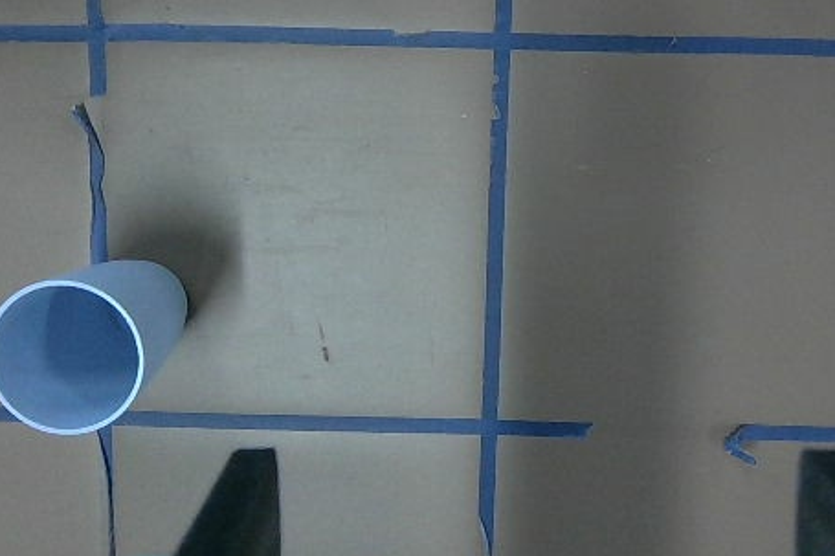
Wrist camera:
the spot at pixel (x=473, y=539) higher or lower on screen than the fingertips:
lower
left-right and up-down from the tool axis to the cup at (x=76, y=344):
left 0.24 meters, then down 0.08 meters
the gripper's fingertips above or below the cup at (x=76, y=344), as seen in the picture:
below
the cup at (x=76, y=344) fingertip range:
0.41 meters
